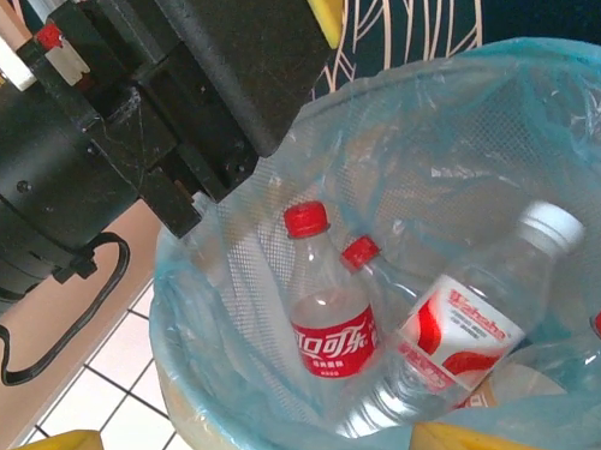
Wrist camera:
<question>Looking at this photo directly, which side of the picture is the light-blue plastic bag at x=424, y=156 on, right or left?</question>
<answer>Right.</answer>
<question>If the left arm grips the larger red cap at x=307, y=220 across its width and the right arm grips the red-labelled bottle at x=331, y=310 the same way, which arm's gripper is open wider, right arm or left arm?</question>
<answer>Right arm.</answer>
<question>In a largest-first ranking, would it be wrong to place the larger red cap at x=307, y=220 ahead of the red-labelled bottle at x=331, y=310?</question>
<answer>Yes.</answer>
